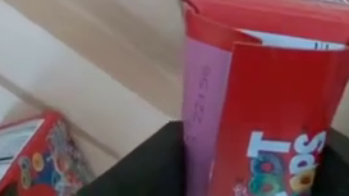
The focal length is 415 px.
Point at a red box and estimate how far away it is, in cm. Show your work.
Location: (266, 107)
Edge pixels: (181, 110), (335, 110)
Size in pixels = 335 - 181 = 154 px
True size ≈ 3.2 cm
Depth = focal length · true size / size in pixels = 415 · 3.2 / 154 = 8.6 cm
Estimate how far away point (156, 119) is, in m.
0.236
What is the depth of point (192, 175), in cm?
9.2
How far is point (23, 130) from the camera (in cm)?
21.6
